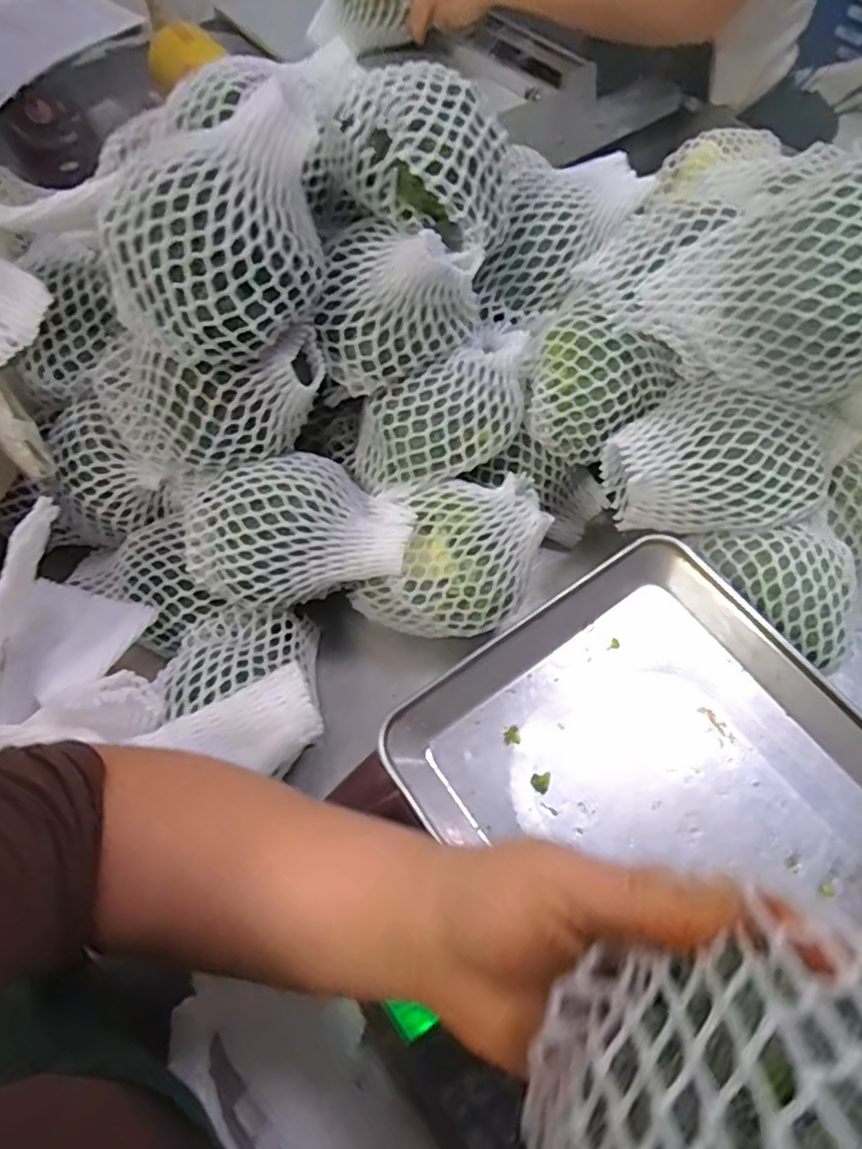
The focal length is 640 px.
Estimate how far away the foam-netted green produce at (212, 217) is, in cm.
40.1
